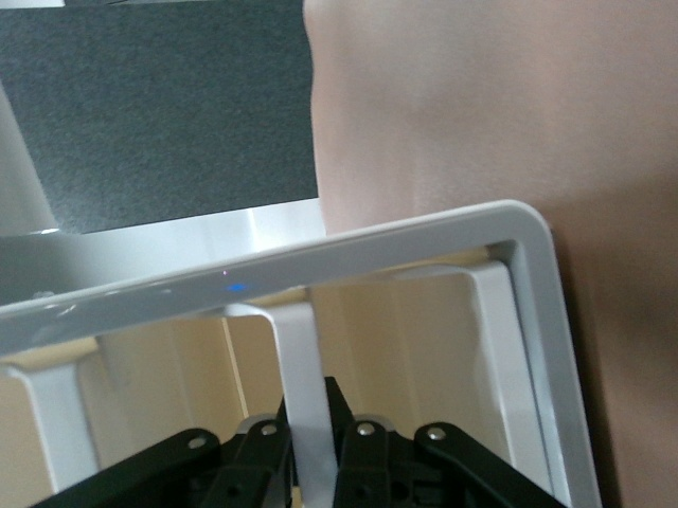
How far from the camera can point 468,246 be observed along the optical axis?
0.128 metres

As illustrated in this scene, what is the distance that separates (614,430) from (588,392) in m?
0.013

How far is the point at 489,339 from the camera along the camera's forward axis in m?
0.137

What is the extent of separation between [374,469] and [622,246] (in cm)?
9.3

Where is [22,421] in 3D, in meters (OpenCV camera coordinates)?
(-0.097, 0.050, 0.124)

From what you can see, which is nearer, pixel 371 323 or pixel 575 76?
pixel 575 76

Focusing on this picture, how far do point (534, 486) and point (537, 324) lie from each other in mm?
52

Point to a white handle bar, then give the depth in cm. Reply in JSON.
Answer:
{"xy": [303, 393], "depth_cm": 11.8}

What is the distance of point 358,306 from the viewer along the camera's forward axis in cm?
24.5

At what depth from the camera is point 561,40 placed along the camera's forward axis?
12.6 centimetres

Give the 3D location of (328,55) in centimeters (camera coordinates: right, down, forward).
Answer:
(-1.3, -20.2, 40.5)

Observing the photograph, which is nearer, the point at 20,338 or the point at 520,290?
the point at 20,338

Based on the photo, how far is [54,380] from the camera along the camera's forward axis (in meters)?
0.110

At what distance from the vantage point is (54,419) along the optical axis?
0.109 metres

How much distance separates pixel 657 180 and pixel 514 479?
0.273 feet

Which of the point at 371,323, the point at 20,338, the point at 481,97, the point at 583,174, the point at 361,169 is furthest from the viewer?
the point at 361,169

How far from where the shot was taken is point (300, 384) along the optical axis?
11.8cm

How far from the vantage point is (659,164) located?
103 mm
